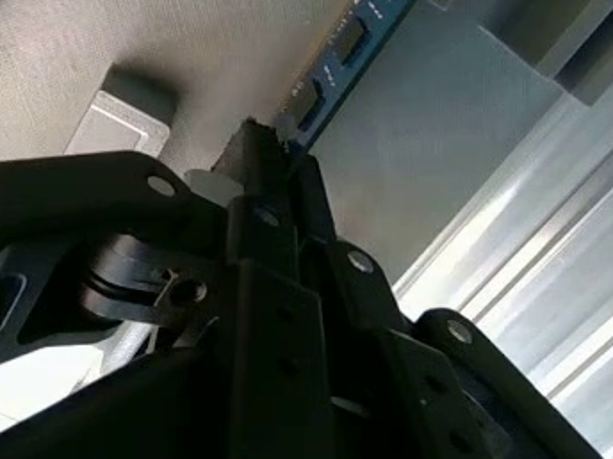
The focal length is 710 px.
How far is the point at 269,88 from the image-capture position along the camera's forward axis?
6.15 inches

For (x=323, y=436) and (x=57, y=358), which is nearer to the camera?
(x=323, y=436)

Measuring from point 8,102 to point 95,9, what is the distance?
30mm

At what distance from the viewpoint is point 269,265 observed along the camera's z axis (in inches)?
4.18

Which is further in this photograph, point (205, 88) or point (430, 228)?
point (430, 228)

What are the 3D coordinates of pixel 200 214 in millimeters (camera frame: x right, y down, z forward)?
(-18, -3, 116)

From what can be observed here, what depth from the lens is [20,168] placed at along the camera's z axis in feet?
0.317

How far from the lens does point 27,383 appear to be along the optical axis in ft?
0.670

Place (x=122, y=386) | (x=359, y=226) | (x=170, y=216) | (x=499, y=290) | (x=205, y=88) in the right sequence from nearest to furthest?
(x=122, y=386) < (x=170, y=216) < (x=205, y=88) < (x=359, y=226) < (x=499, y=290)

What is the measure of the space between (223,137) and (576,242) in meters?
0.098

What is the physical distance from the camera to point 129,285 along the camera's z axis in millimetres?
109

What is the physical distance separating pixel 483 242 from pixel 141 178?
0.354 feet

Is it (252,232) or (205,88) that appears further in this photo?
(205,88)

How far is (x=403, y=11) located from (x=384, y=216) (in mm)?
59

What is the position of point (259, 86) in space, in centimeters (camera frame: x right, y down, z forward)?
(-1.1, -3.2, 15.6)

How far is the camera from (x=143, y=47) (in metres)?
0.148

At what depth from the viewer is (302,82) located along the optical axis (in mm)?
155

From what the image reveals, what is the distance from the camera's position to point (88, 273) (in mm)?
106

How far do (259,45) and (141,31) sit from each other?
2.5cm

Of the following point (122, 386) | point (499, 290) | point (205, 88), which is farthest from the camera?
point (499, 290)

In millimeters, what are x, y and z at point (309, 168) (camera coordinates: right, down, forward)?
(0, -13, 150)

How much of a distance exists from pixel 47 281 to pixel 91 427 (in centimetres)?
3.5

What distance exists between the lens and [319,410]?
8.1 cm
